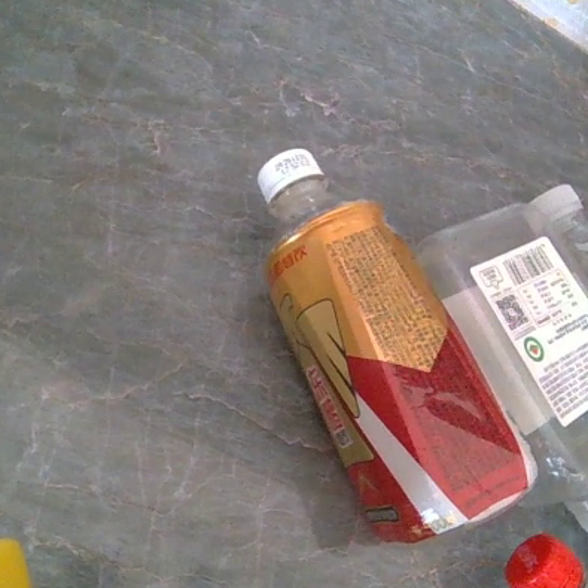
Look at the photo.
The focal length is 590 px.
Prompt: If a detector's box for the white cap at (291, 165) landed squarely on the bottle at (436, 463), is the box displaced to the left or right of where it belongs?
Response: Right.

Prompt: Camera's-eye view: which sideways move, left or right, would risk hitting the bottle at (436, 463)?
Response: Right.

